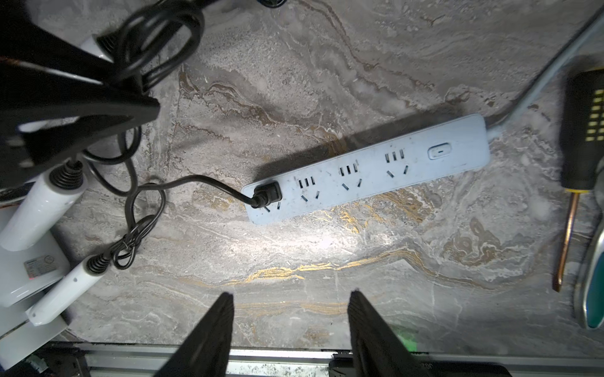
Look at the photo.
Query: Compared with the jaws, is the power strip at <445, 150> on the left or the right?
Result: Right
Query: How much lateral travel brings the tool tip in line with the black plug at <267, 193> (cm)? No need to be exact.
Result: Left by 3 cm
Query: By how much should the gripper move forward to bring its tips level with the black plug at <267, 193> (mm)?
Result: 119 mm
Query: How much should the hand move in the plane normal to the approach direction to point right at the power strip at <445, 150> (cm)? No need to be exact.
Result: Right by 13 cm; up by 3 cm
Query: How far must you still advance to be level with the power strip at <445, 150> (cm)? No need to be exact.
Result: 12 cm
